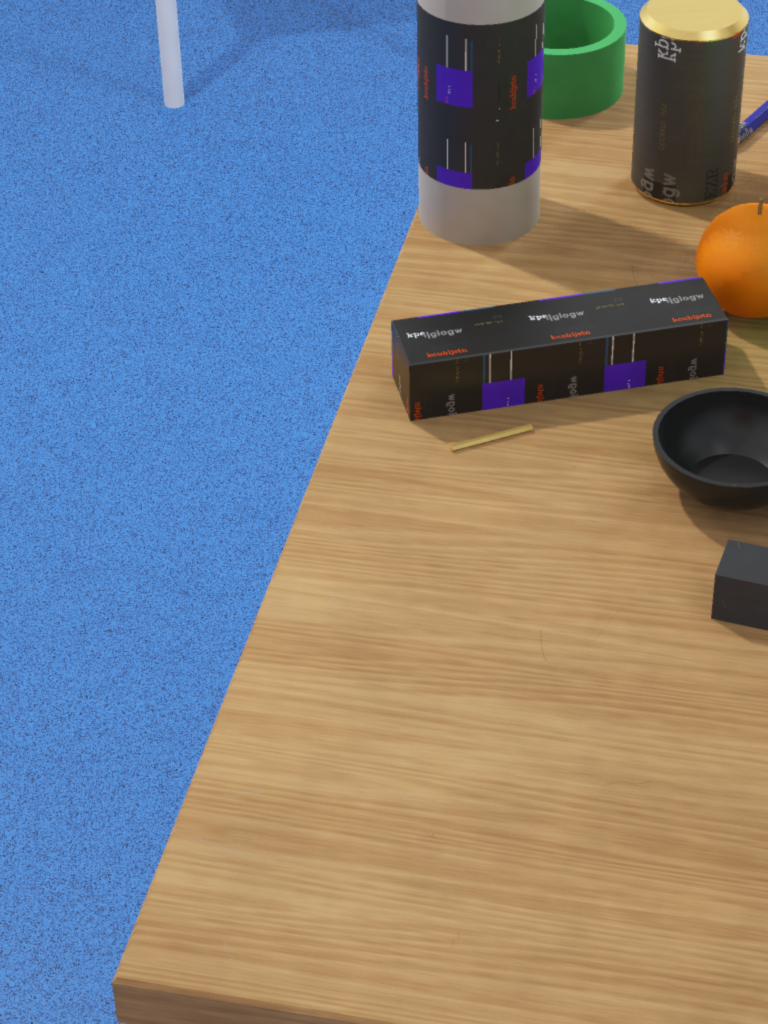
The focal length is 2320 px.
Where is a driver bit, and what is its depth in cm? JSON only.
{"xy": [491, 437], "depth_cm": 127.7}
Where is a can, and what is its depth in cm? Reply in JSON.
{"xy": [688, 99], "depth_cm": 141.4}
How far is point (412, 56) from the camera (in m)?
3.33
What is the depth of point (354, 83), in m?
3.27
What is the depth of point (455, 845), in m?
1.04
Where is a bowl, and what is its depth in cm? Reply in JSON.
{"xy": [716, 446], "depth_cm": 126.0}
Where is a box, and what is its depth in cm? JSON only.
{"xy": [558, 348], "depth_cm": 128.5}
